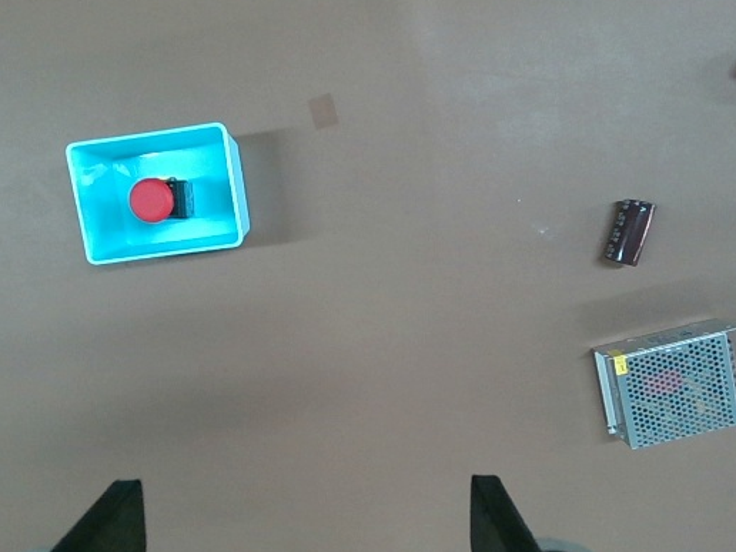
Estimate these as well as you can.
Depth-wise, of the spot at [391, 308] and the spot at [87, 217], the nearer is the spot at [87, 217].
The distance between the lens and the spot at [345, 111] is 21.1 in.
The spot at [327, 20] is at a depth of 20.6 in.
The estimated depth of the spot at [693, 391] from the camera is 21.7 in.
